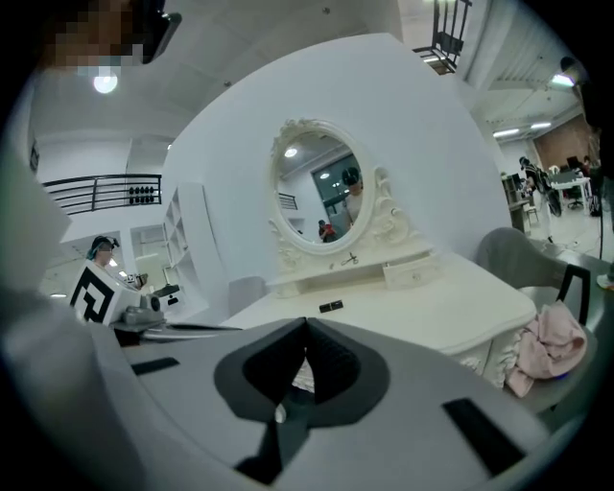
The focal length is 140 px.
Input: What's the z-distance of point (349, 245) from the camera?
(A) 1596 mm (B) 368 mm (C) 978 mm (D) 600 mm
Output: D
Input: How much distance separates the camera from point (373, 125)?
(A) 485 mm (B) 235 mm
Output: A
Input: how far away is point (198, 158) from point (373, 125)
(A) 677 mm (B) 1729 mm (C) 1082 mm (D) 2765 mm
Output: B
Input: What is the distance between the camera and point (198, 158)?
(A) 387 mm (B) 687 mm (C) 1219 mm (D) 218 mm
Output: C
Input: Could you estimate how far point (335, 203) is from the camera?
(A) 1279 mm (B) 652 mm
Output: B
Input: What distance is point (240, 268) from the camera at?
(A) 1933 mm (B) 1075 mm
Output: B
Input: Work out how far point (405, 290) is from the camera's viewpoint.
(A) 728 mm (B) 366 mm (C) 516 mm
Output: B
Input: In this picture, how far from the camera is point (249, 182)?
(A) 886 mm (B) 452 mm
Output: A
